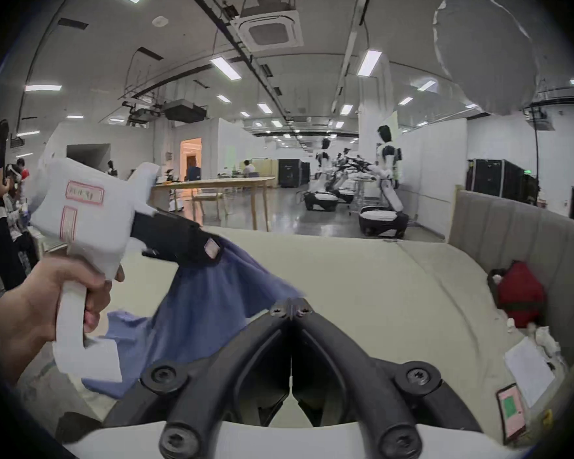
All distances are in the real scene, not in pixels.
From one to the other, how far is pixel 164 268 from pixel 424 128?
3.726 m

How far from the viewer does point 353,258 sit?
791 mm

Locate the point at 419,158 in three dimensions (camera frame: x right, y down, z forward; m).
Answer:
(2.297, -1.214, 2.508)

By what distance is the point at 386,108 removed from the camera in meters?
4.407

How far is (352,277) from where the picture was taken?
0.642m

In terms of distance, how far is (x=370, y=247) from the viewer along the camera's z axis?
2.968ft

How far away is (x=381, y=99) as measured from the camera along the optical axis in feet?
14.310

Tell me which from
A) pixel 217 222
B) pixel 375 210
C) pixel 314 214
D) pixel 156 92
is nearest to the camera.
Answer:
pixel 375 210

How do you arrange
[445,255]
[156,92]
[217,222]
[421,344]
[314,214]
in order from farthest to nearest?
[156,92]
[314,214]
[217,222]
[445,255]
[421,344]

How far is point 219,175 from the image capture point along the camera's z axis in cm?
667.7

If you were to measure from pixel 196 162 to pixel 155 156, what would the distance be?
186.5 centimetres

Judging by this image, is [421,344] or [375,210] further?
[375,210]

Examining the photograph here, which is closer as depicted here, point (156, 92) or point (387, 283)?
point (387, 283)

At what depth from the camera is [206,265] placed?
0.228m

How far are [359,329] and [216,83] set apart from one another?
9.113 m

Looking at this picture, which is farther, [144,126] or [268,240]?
[144,126]

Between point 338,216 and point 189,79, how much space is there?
7.983 meters

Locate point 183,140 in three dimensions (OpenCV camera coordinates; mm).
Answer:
(-4386, -3692, 6438)

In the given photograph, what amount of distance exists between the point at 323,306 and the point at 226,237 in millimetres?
734

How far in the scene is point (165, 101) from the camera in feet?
16.714

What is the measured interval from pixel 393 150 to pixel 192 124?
24.635ft

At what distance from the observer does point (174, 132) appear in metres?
6.316

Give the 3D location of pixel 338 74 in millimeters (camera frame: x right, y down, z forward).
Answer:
(1907, -5867, 5209)
